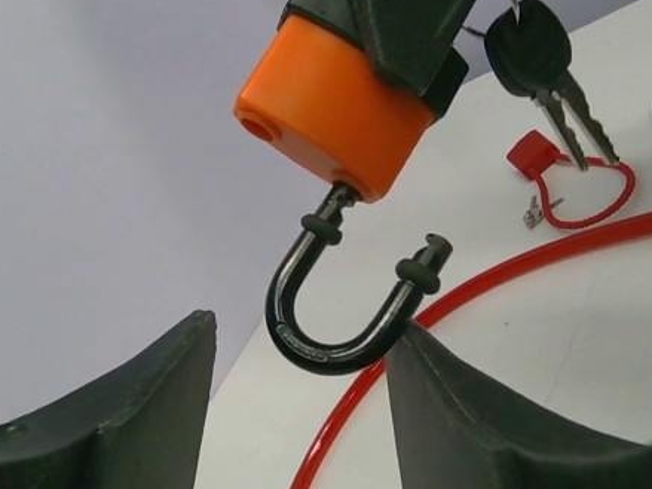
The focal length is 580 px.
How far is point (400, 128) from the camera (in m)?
0.13
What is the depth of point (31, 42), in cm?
63.4
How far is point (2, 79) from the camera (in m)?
0.62
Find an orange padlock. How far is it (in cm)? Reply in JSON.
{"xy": [315, 101], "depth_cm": 12.7}
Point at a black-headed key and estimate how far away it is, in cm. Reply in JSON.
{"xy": [526, 46], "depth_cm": 14.8}
